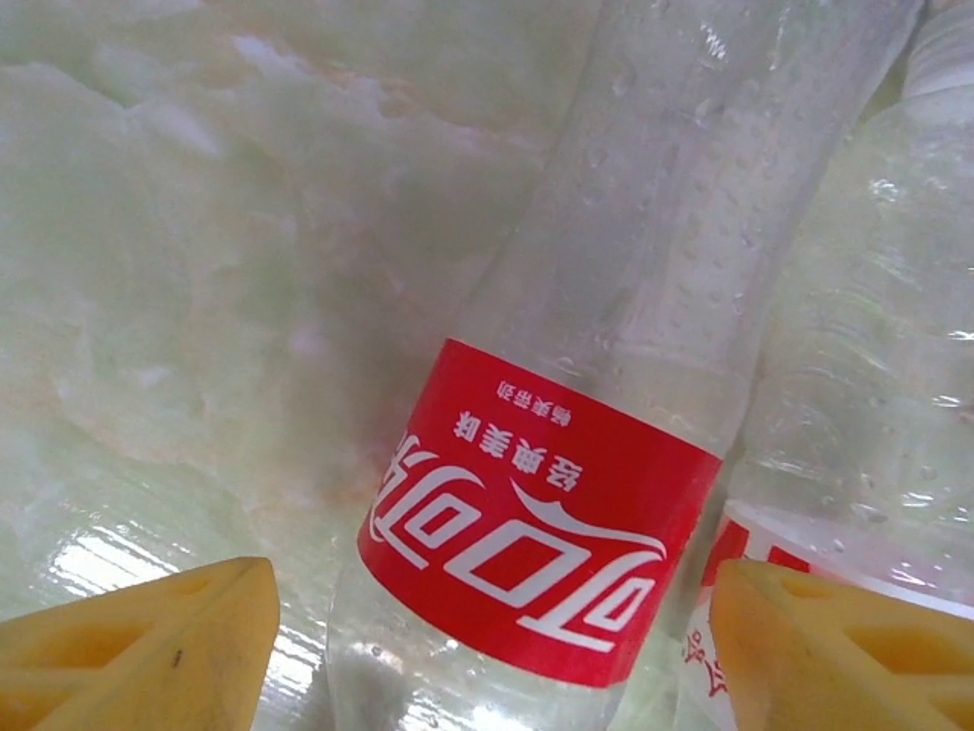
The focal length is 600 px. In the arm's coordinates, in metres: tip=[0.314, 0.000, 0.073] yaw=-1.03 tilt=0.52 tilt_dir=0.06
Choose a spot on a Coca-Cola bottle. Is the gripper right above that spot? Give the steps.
Coca-Cola bottle: at (534, 518)
Spot straight below the gripper: (492, 549)
Offset right in the image ≈ 0.007 m
Offset up in the image ≈ 0.005 m
Image right, in the arm's axes = (cos(yaw), sin(yaw)) = (cos(-1.03), sin(-1.03)) = (0.515, -0.857)
Image up, in the arm's axes = (-sin(yaw), cos(yaw)) = (0.857, 0.515)
Move = offset right × image right + offset up × image up = 0.007 × (0.515, -0.857) + 0.005 × (0.857, 0.515) = (0.008, -0.003) m
Target = tip + move = (0.314, 0.000) + (0.008, -0.003) = (0.322, -0.003) m
Length of the move = √(0.008² + (-0.003)²) = 0.009 m
Lined up (within 0.02 m)? 0.009 < 0.02, so yes
